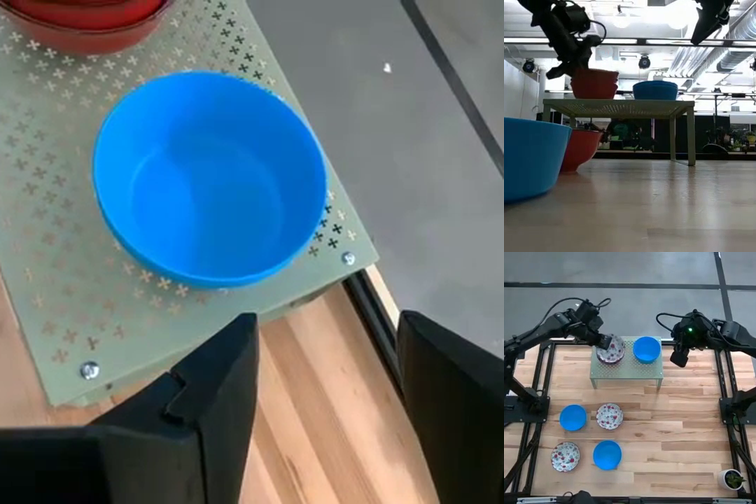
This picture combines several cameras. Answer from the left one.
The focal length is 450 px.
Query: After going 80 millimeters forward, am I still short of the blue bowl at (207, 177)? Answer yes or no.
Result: Yes.
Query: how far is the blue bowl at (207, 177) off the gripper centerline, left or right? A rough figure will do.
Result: 59 millimeters left.
